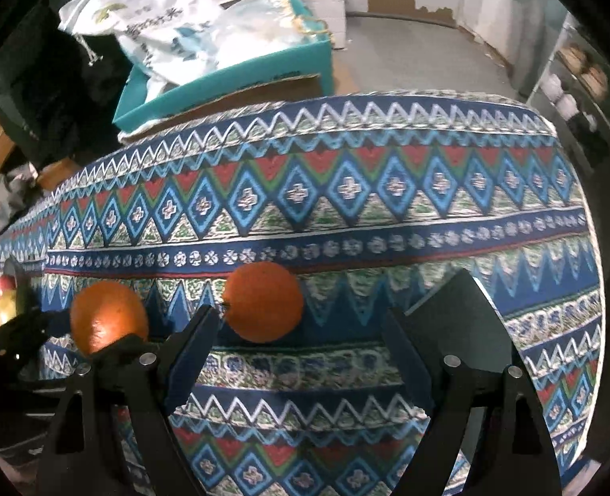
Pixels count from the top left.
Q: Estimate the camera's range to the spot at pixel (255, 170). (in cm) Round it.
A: 17 centimetres
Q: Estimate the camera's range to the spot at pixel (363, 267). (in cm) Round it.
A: 16 centimetres
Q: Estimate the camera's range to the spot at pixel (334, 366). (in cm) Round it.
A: 14 centimetres
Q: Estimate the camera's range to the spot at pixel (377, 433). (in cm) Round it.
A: 12 centimetres
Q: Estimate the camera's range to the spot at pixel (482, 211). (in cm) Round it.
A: 15 centimetres
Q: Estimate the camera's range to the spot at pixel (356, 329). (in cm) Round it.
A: 15 centimetres
